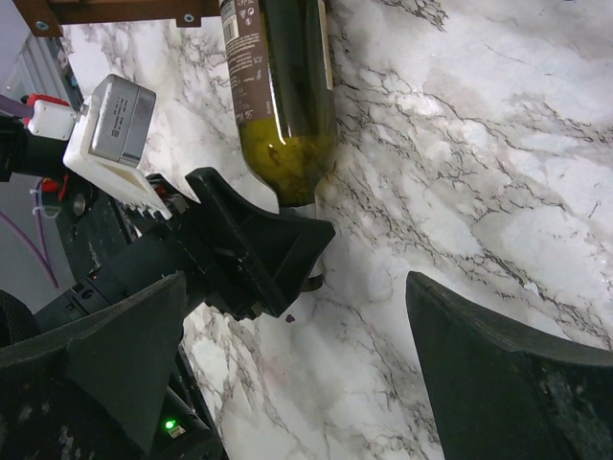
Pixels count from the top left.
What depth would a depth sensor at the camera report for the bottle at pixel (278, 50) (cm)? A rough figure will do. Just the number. 24
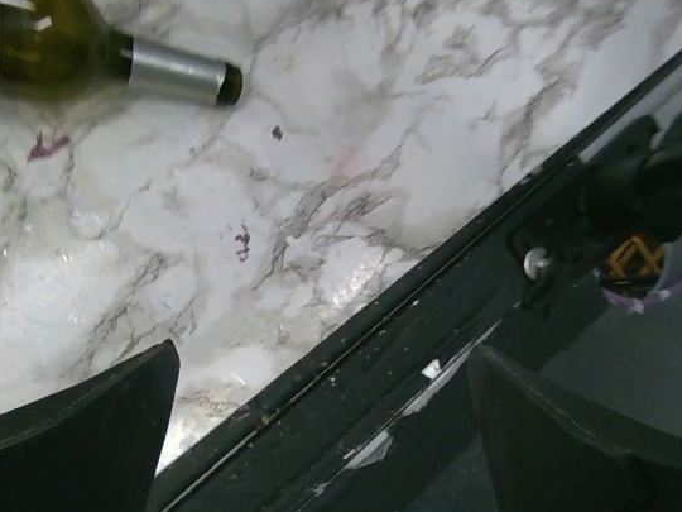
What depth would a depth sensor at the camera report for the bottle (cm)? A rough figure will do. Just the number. 24
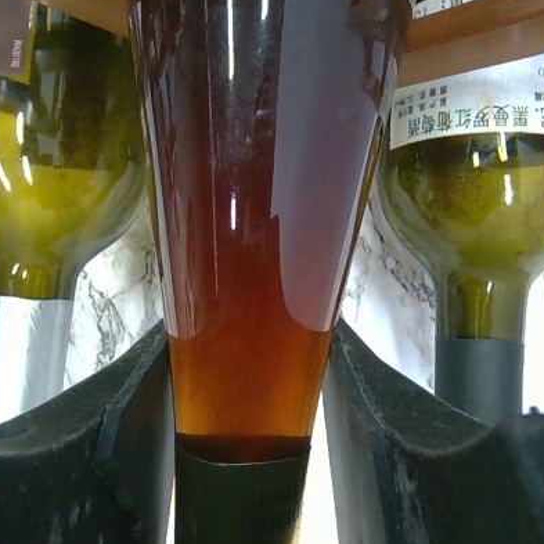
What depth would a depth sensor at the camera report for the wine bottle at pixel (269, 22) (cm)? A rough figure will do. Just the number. 9
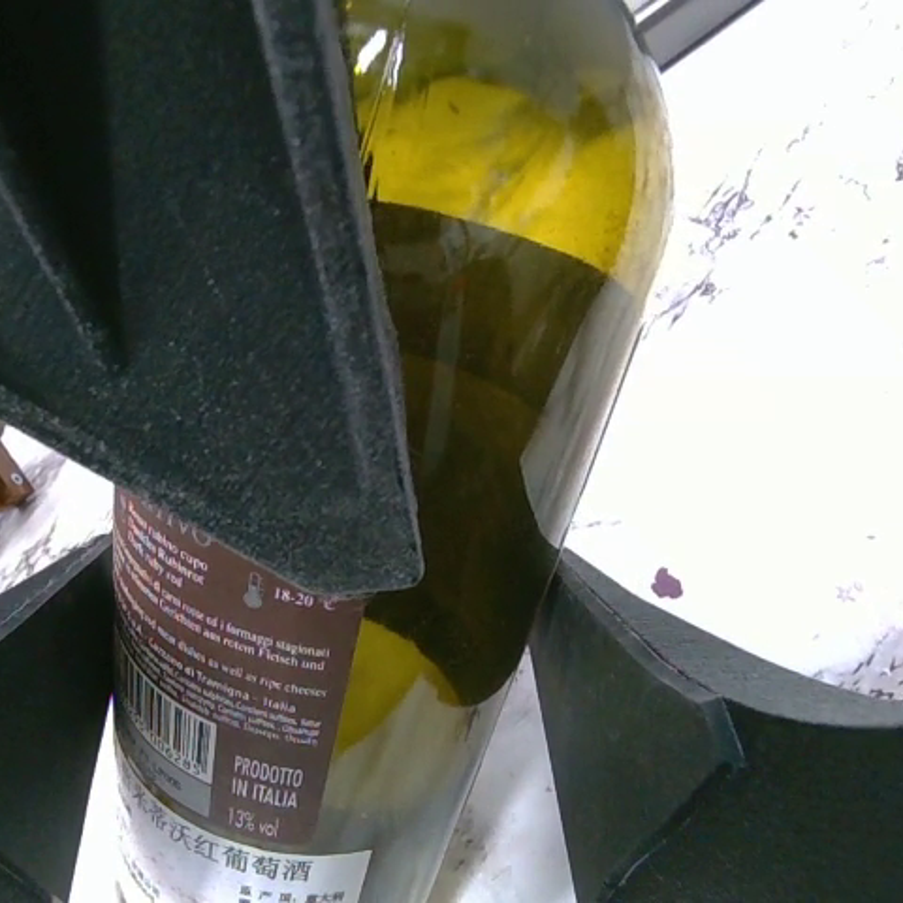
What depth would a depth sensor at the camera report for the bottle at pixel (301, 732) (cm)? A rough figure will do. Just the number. 11
